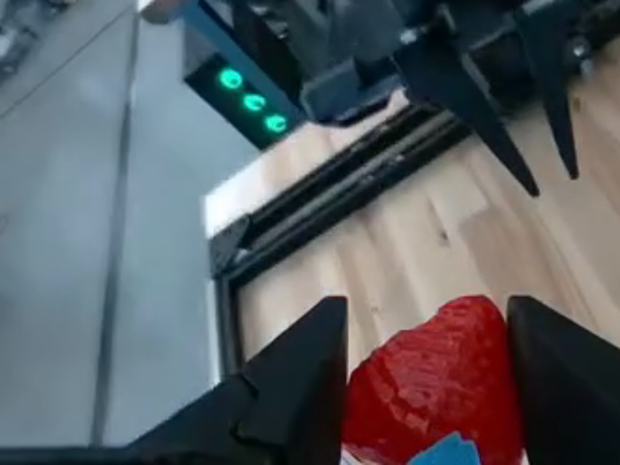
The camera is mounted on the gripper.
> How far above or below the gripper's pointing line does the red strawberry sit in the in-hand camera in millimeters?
Down: 1 mm.
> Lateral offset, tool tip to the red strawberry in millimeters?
Left: 3 mm.
